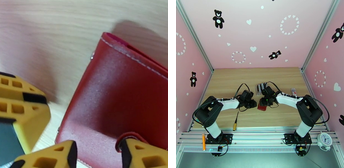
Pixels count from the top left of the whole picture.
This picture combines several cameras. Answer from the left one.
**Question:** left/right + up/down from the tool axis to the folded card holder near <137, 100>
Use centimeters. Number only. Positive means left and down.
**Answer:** -2.0, -3.0

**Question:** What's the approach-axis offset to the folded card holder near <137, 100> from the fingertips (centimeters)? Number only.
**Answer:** 1.0

